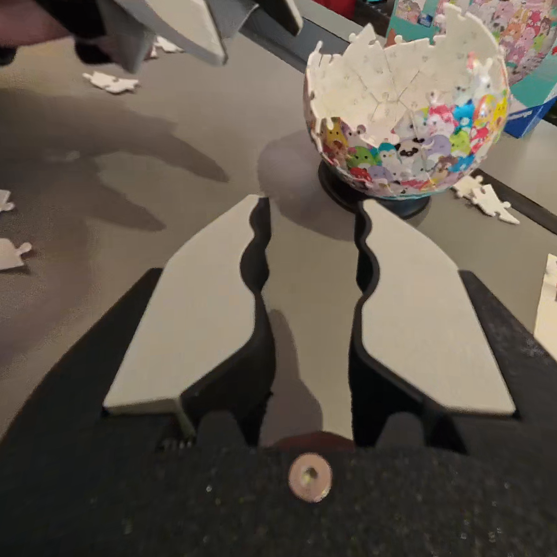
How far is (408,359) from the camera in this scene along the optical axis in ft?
0.231

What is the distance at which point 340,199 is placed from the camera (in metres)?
0.252

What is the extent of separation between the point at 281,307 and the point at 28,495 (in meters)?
0.153

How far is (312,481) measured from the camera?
2.21 inches

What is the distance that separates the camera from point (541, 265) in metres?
0.236

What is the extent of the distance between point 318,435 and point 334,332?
5.1cm

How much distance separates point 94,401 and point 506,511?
0.214 ft

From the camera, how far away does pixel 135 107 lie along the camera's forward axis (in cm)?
30.4

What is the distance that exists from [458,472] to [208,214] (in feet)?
0.708

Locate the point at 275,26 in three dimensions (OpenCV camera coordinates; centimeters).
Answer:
(-0.3, -33.3, 43.1)

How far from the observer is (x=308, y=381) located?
185 millimetres

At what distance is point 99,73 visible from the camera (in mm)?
322

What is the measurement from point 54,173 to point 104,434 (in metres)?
0.246

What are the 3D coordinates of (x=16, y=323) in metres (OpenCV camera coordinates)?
(-0.127, 0.020, 0.193)

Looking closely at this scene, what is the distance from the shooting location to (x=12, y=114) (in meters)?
0.284

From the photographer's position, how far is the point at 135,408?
68 mm

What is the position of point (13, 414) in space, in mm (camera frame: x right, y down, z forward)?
(-110, 55, 171)

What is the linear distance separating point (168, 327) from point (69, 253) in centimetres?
16.9
